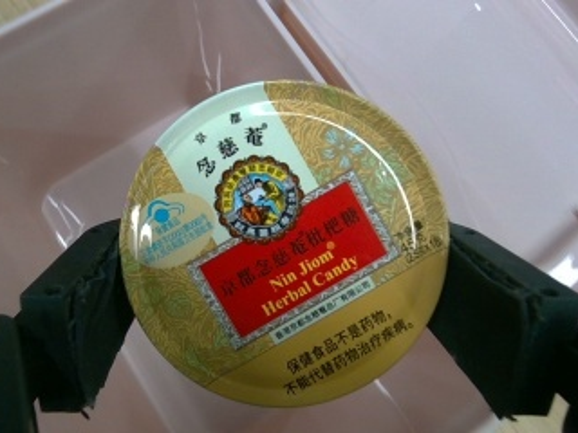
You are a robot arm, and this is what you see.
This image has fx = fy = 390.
- the lid width across: 2.6 in
- the lid depth (from camera): 3.0 in
